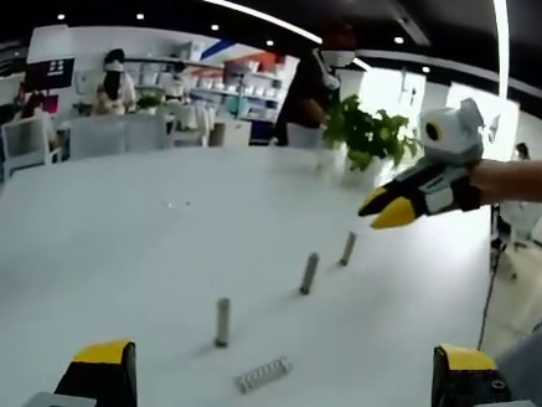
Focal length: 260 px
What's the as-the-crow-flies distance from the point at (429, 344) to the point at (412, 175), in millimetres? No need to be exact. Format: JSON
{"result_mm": 216}
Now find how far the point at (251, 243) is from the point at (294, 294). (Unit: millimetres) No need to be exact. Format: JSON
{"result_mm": 137}
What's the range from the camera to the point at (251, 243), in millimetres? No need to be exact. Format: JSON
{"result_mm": 436}
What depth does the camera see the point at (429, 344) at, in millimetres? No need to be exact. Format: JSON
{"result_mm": 249}
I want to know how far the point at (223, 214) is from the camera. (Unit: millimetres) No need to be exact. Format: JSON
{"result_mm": 533}
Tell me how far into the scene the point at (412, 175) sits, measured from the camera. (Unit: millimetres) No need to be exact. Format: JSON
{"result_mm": 291}
